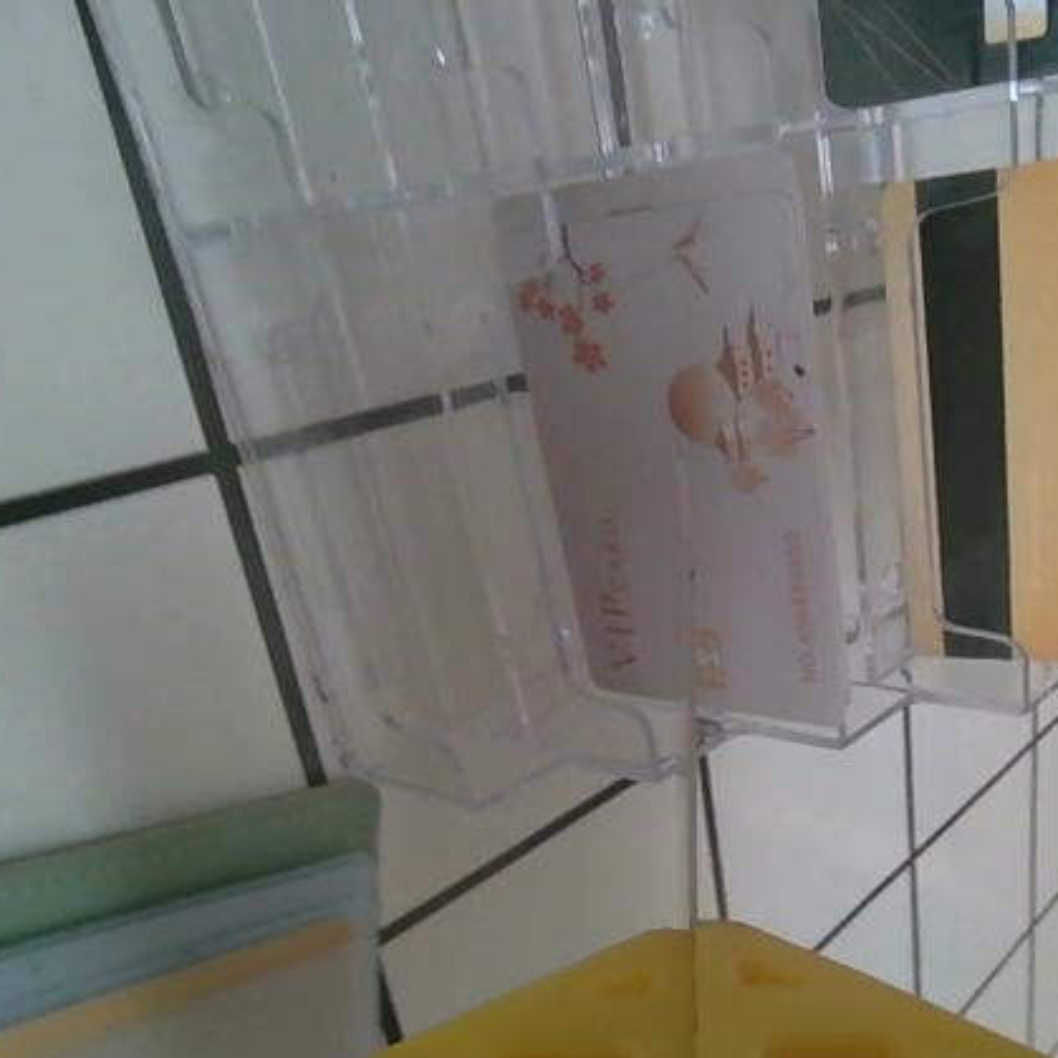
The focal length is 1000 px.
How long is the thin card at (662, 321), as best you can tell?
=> Around 9.0 centimetres, longest side.
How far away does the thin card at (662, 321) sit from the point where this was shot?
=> 15.2 centimetres.
